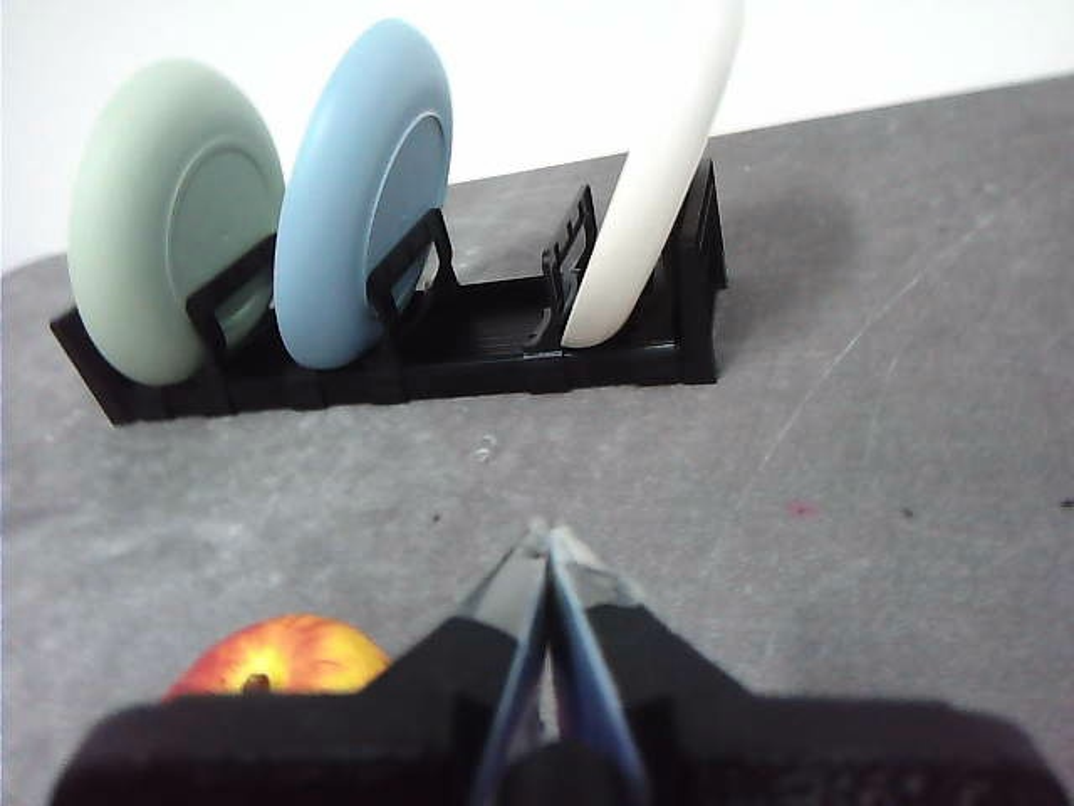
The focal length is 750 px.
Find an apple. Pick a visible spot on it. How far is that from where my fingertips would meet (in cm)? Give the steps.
Where the fingertips would meet: pixel (549, 546), depth: about 13.4 cm
Apple: pixel (277, 660), depth: about 21.3 cm
Forward = object depth - fingertip depth = 21.3 - 13.4 = 7.9 cm
Right of the fingertips: about -7.6 cm
Down from the fingertips: about 4.7 cm
Total distance = sqrt(forward^2 + right^2 + down^2) = sqrt(7.9^2 + (-7.6)^2 + 4.7^2) = 11.9 cm
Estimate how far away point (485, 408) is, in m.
0.42
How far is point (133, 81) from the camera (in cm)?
38.6
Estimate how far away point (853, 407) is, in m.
0.34
